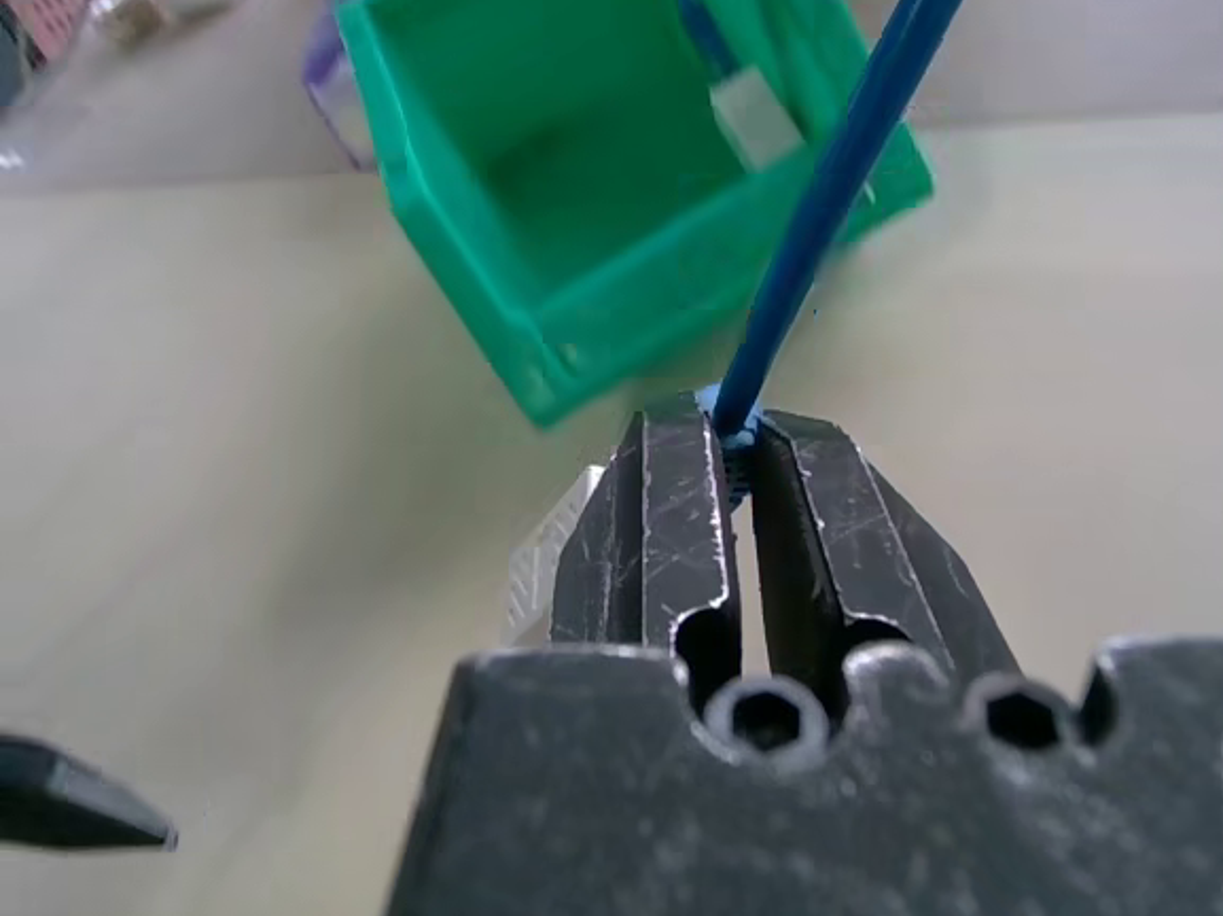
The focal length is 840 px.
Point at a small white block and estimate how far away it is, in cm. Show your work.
Location: (745, 119)
Edges: (725, 137), (778, 102)
Size in pixels = sqrt((778 - 725)**2 + (137 - 102)**2) = 64 px
Actual size ~ 1.8 cm
Depth = focal length * actual size / size in pixels = 840 * 1.8 / 64 = 23.6 cm
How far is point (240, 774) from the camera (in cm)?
23.0
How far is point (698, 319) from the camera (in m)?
0.219
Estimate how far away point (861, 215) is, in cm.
21.8
